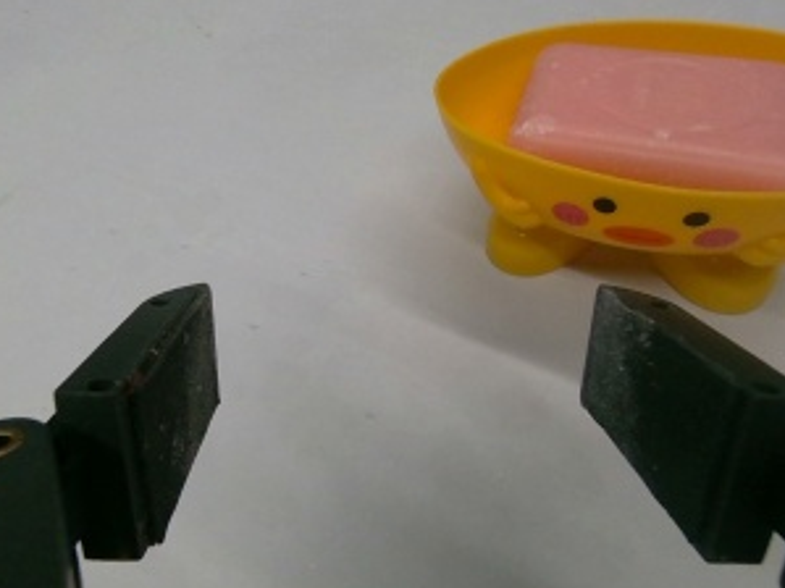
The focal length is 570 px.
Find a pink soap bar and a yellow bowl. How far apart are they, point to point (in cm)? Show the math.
Pink soap bar: pixel (676, 119), depth ~ 15.2 cm
Yellow bowl: pixel (746, 227), depth ~ 14.0 cm
Offset across the image ~ 3.2 cm
Depth offset = 15.2 - 14.0 = 1.2 cm
Distance = sqrt(offset across the image**2 + depth offset**2) = sqrt(3.2**2 + 1.2**2) = 3.4 cm
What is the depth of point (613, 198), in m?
0.143
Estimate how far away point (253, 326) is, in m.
0.202
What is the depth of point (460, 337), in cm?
18.8
